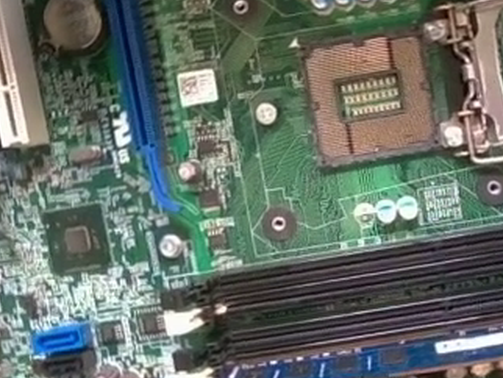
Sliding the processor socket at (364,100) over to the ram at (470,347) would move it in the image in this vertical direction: down.
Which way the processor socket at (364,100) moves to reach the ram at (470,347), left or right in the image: right.
